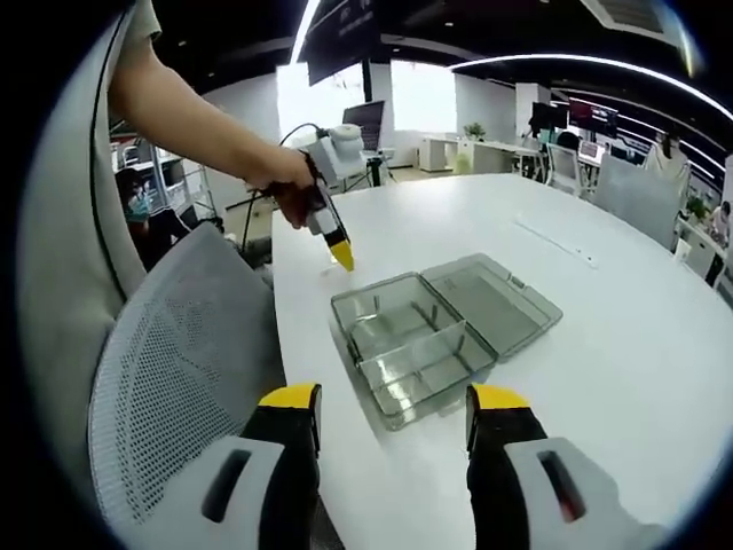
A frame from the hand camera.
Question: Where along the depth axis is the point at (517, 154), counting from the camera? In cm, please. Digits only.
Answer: 324.4

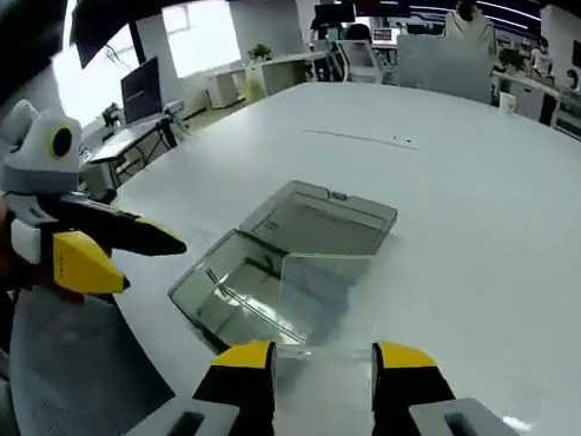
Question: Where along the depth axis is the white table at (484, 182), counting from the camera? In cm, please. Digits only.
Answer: 34.4

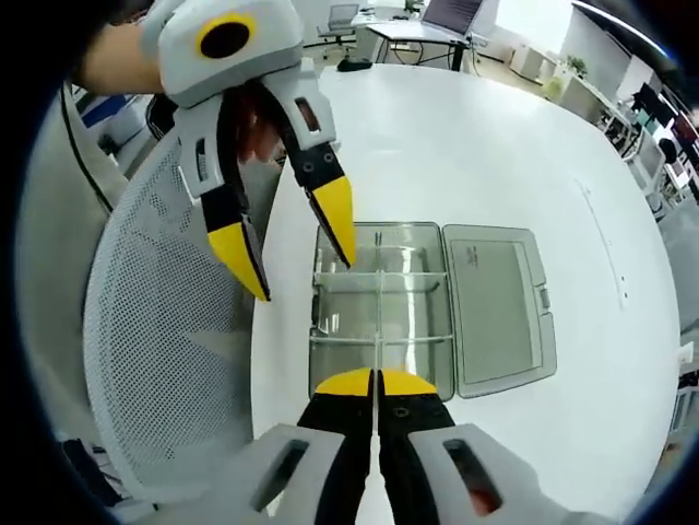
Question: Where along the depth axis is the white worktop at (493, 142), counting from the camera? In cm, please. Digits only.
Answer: 33.7

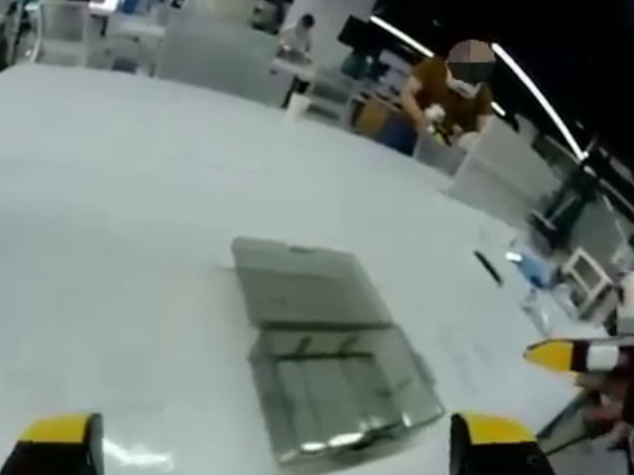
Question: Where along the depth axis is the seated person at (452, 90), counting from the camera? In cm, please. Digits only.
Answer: 152.4

